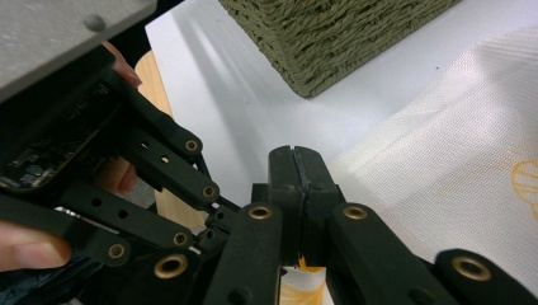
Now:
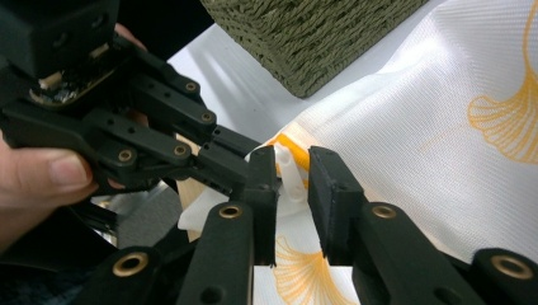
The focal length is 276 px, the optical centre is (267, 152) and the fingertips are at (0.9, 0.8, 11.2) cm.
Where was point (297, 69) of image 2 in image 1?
[305, 66]
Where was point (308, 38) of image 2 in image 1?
[324, 32]
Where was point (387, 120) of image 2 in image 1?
[410, 161]
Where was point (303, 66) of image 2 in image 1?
[313, 63]
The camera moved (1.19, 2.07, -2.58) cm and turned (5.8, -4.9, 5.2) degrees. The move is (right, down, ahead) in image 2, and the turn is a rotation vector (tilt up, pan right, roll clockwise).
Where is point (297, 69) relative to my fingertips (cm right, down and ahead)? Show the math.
Same point in image 1: (305, 66)
Lens distortion: small
Corrected for the turn = (305, 66) rotated by (-5.8, 4.9, -5.2) degrees = (321, 91)
Disparity in x = 321 - 297 = 24 px
Pixels from centre = 321 - 267 = 54 px
Depth = (focal length * move right - pixels from centre * move ahead) / disparity = (276 * 1.19 - 54 * (-2.58)) / 24 = (328.44 - (-139.32)) / 24 = 467.76 / 24 = 19.5 cm
Right of the camera = (x - centre x) * depth / focal length = (297 - 267) * 19.5 / 276 = 2.1 cm
Down from the camera = (y - centre y) * depth / focal length = (69 - 152) * 19.5 / 276 = -5.9 cm
Offset = (right, down, depth) - fingertips = (2.1, -5.9, 19.5) - (0.9, 0.8, 11.2) = (1.2, -6.7, 8.3) cm
Between the fingers? no
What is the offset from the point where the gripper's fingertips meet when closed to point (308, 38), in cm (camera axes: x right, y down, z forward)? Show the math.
Same point in image 1: (324, 32)
Lens distortion: small
Corrected for the turn = (324, 32) rotated by (-5.8, 4.9, -5.2) degrees = (337, 56)
Disparity in x = 337 - 308 = 29 px
Pixels from centre = 337 - 267 = 70 px
Depth = (focal length * move right - pixels from centre * move ahead) / disparity = (276 * 1.19 - 70 * (-2.58)) / 29 = (328.44 - (-180.6)) / 29 = 509.04 / 29 = 17.6 cm
Right of the camera = (x - centre x) * depth / focal length = (308 - 267) * 17.6 / 276 = 2.6 cm
Down from the camera = (y - centre y) * depth / focal length = (38 - 152) * 17.6 / 276 = -7.3 cm
Offset = (right, down, depth) - fingertips = (2.6, -7.3, 17.6) - (0.9, 0.8, 11.2) = (1.7, -8.1, 6.4) cm
Between the fingers? no
